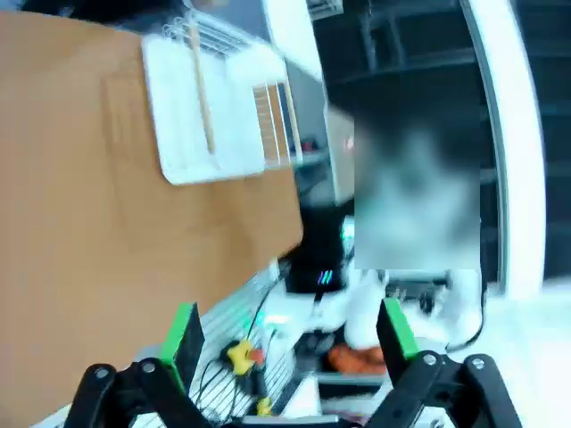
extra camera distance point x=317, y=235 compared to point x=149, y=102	1.6 m
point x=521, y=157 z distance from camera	3.3 m
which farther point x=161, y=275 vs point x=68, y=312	point x=161, y=275
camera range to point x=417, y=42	3.8 m
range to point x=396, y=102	4.3 m
